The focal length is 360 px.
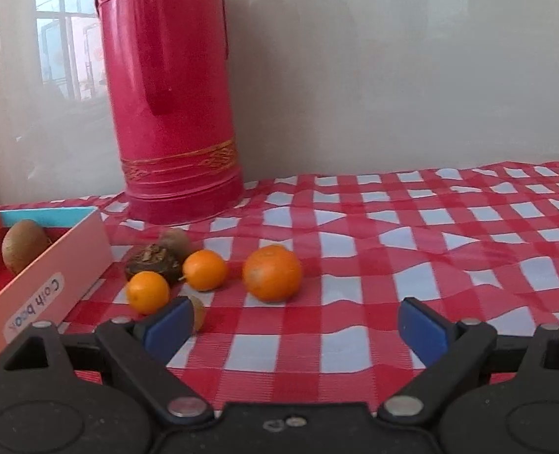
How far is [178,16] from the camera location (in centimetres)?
31.0

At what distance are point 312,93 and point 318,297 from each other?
0.313 metres

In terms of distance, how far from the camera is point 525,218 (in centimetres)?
31.7

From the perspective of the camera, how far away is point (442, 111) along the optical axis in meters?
0.459

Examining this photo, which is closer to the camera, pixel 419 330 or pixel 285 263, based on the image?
pixel 419 330

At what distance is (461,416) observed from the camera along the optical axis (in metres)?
0.051

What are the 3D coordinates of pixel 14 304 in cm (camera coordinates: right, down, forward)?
(-18.0, 5.4, 19.6)

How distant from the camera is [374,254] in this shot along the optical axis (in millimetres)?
292

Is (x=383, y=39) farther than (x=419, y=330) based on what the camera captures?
Yes

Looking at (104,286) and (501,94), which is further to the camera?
(501,94)

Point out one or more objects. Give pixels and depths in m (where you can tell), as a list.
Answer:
- small tan fruit (196,310)
- box (35,275): 0.221 m
- dark fruit (153,263): 0.277 m

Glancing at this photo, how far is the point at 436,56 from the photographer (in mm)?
429

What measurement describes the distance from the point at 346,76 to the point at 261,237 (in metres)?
0.260

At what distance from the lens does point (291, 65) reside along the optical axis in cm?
45.7

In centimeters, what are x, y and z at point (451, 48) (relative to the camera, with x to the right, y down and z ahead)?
(23.5, -24.3, 42.0)

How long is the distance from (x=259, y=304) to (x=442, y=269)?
13.8 cm

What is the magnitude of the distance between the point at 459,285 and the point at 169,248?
23.1cm

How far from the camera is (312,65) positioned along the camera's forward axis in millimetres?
454
